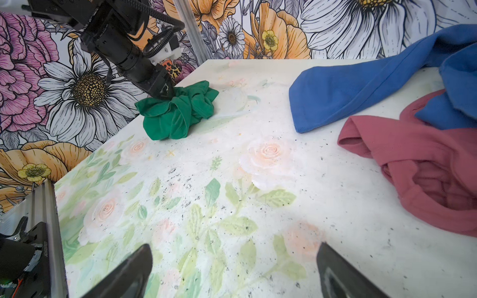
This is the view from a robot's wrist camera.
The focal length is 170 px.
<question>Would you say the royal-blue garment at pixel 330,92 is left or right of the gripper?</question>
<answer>Right.</answer>
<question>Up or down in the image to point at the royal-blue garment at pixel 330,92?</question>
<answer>Up.</answer>
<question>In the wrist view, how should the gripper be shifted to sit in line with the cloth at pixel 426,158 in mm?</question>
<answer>Right 208 mm / up 5 mm.</answer>
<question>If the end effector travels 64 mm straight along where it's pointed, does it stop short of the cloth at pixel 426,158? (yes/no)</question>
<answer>Yes.</answer>
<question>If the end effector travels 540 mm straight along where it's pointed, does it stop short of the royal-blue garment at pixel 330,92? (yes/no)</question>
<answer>No.</answer>
